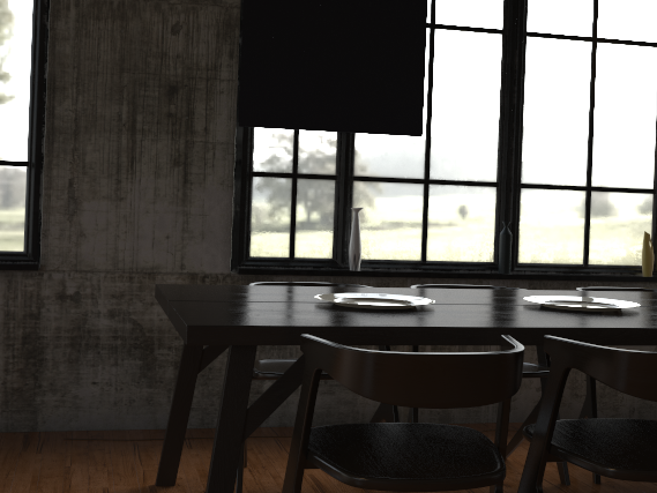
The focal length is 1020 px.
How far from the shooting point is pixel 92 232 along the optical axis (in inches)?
245

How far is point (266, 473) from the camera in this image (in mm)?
5431

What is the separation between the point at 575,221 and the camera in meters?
7.06

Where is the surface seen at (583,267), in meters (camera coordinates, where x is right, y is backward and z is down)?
(1.77, -7.08, 0.14)

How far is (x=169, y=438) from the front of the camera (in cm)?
511

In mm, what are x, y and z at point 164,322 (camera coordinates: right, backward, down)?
(-1007, -6342, 466)

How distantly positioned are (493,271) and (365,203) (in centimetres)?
100

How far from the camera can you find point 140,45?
6.22 meters

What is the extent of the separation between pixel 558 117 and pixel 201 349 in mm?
3244

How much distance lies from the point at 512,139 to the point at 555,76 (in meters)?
0.55

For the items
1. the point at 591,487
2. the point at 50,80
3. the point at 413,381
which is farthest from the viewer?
the point at 50,80

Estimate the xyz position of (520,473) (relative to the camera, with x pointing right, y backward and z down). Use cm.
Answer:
(104, -560, 123)

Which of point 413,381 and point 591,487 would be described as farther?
point 591,487

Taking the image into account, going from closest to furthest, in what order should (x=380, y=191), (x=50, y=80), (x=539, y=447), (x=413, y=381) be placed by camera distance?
(x=413, y=381), (x=539, y=447), (x=50, y=80), (x=380, y=191)

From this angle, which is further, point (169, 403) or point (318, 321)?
point (169, 403)

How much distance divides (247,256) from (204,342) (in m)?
2.98

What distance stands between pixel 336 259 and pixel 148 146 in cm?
141

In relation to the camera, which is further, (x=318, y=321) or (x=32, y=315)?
(x=32, y=315)

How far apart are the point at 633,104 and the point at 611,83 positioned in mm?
222

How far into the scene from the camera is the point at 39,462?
5.52 meters

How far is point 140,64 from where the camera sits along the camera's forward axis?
20.4ft

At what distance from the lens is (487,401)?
3251 millimetres

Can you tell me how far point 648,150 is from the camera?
7160mm
